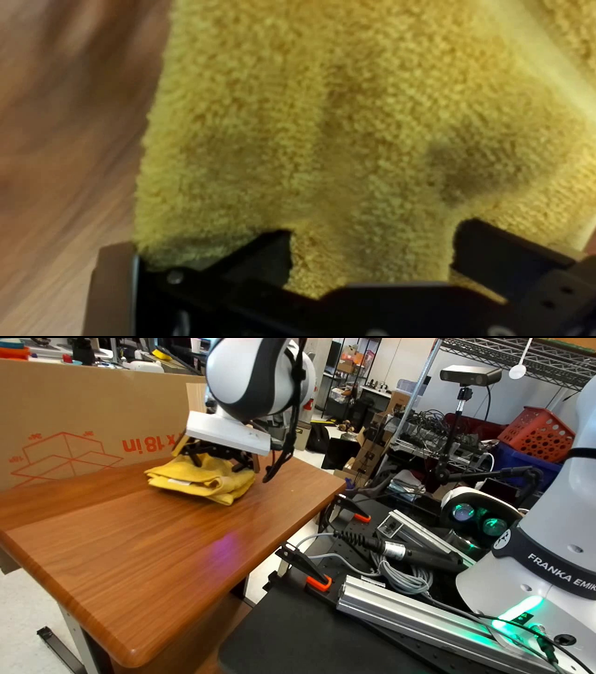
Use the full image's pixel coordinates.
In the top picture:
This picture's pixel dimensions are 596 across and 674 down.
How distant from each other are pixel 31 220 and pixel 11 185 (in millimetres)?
15

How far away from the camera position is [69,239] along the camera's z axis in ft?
0.424

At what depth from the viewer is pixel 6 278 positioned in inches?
5.10

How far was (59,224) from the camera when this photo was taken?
0.125 metres

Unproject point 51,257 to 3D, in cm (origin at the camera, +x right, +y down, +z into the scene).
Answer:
(-9.5, 3.4, 13.1)

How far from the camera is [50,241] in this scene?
12.7 centimetres

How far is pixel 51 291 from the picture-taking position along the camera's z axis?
0.139m

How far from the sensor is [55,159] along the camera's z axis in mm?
114

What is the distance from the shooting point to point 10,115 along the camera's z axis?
0.339 ft

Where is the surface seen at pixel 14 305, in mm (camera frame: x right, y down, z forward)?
(-115, 55, 138)

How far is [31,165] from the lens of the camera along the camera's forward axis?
0.367ft
